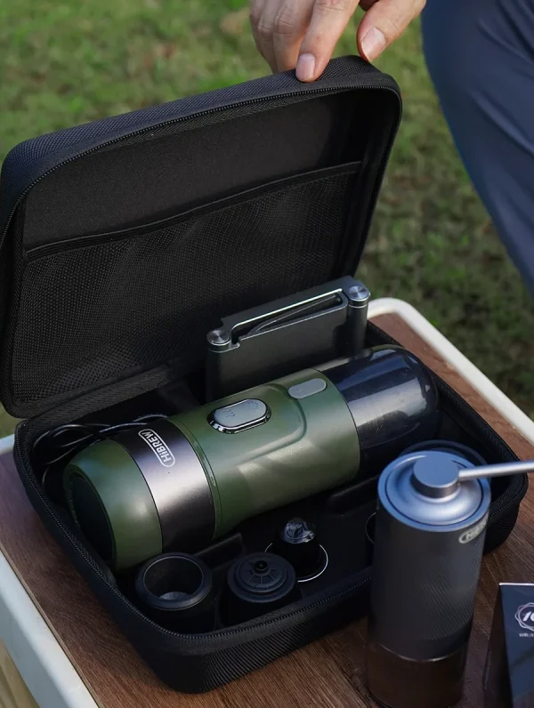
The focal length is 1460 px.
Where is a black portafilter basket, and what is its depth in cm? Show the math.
Position in the image: (257, 587)
Endpoints: (220, 612), (292, 566)
Size in pixels = sqrt((292 - 220)^2 + (612 - 566)^2) = 85 px
Real size: about 4.8 cm
Depth = focal length * real size / size in pixels = 1460 * 4.8 / 85 = 82.4 cm
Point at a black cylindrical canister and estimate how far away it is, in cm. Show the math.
Position in the image: (424, 579)
Endpoints: (412, 707), (435, 451)
Size in pixels = sqrt((435 - 412)^2 + (707 - 451)^2) = 257 px
Real size: about 12.7 cm
Depth = focal length * real size / size in pixels = 1460 * 12.7 / 257 = 72.1 cm
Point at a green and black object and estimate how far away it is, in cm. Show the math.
Position in the image: (246, 454)
Endpoints: (75, 520), (432, 384)
Size in pixels = sqrt((432 - 75)^2 + (520 - 384)^2) = 382 px
Real size: about 22.4 cm
Depth = focal length * real size / size in pixels = 1460 * 22.4 / 382 = 85.6 cm
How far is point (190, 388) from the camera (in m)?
0.98
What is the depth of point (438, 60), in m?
1.13
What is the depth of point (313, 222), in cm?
97.6
